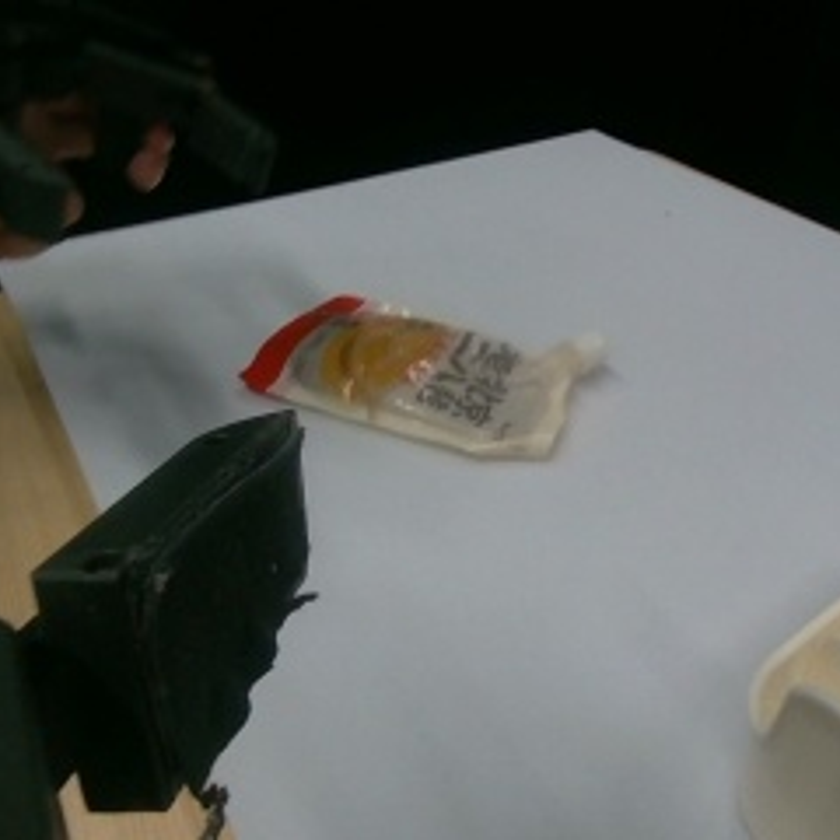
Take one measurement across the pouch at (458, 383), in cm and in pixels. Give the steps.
Actual span: about 16.1 cm
Endpoints: (261, 350), (568, 402)
Span in pixels = sqrt((568 - 261)^2 + (402 - 350)^2) = 311 px
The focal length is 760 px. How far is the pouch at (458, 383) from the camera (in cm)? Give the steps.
Depth = focal length * actual span / span in pixels = 760 * 16.1 / 311 = 39.3 cm
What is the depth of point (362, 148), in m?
1.144
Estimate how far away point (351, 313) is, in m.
0.414
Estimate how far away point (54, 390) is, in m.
0.374
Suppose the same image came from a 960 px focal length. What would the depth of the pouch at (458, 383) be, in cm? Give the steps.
Depth = focal length * actual span / span in pixels = 960 * 16.1 / 311 = 49.7 cm
